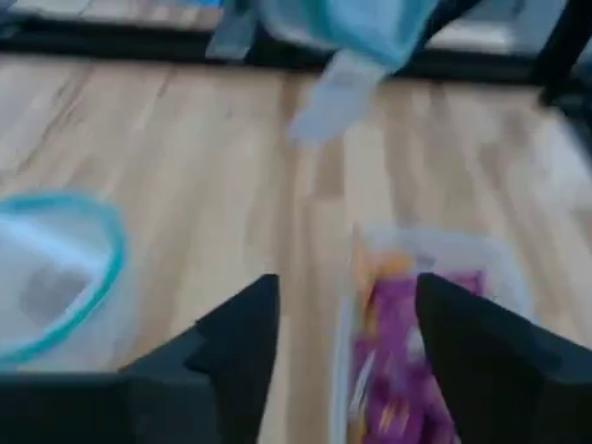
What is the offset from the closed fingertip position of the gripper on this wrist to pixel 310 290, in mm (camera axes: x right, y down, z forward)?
(-3, 37, 229)

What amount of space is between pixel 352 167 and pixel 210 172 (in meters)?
0.158

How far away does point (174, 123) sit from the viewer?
500mm

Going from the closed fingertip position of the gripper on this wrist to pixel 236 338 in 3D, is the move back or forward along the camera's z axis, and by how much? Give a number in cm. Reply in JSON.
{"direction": "back", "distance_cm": 4.0}

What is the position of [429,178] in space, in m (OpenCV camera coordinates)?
(0.153, -0.050, 0.448)

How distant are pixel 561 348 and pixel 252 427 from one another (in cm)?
5.8

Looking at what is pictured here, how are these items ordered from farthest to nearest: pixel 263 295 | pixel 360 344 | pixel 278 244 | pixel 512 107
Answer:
pixel 512 107
pixel 278 244
pixel 360 344
pixel 263 295

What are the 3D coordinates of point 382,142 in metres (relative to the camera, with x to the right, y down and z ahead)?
(0.109, -0.099, 0.493)

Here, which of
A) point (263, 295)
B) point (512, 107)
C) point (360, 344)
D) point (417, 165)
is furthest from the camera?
point (512, 107)

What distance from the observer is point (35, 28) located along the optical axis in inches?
23.96

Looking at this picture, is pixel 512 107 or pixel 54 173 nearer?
pixel 54 173

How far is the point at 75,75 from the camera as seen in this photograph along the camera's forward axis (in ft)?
1.853

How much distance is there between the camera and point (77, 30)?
615 millimetres

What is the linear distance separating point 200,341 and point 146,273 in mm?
298

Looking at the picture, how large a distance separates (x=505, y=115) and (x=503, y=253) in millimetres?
268

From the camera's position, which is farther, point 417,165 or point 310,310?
point 417,165

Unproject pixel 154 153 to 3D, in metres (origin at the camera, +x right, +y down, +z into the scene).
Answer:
(-0.158, -0.077, 0.458)

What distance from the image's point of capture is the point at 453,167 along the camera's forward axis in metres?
0.464

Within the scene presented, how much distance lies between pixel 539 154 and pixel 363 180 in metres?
0.240

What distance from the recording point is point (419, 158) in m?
0.474

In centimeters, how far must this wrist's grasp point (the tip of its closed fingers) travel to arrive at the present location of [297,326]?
21.5

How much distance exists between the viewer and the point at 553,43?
48.8 cm

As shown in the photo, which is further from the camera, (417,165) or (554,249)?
(417,165)

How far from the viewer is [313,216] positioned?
39.9 centimetres

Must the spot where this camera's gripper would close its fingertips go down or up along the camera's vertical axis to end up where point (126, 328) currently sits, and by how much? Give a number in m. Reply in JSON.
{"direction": "down", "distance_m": 0.060}

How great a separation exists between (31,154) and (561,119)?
67.8cm

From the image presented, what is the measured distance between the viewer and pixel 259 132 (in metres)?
0.496
